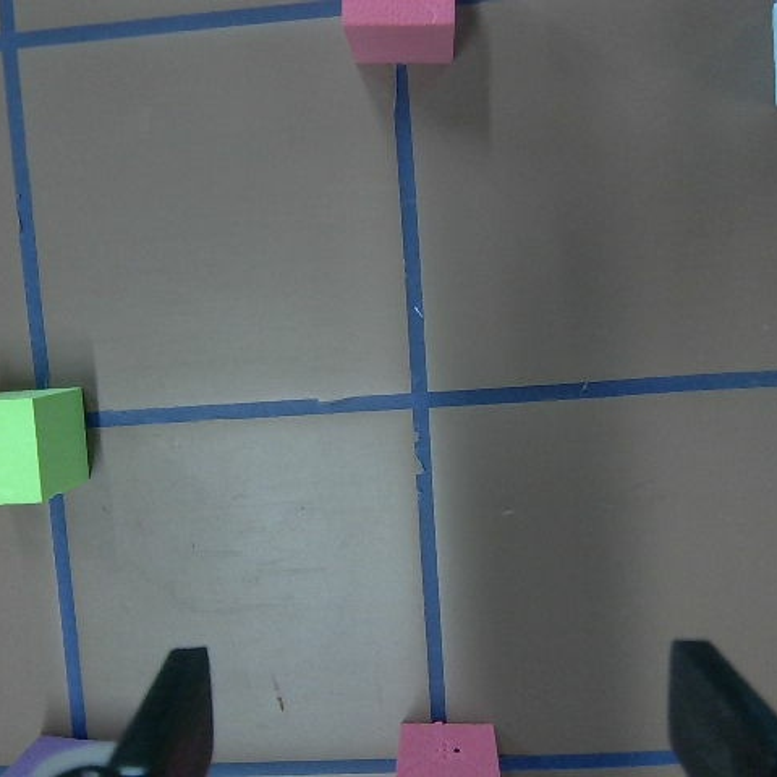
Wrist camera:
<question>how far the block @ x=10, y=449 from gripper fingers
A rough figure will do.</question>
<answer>Approx. 345 mm.</answer>
